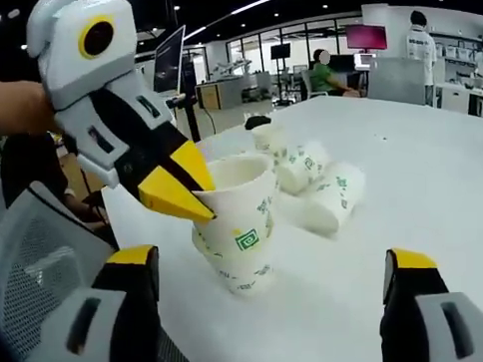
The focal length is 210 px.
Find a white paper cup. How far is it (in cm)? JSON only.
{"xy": [332, 196], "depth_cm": 24.1}
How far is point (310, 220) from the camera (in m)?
0.26
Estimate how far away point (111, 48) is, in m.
0.10
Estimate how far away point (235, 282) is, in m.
0.17
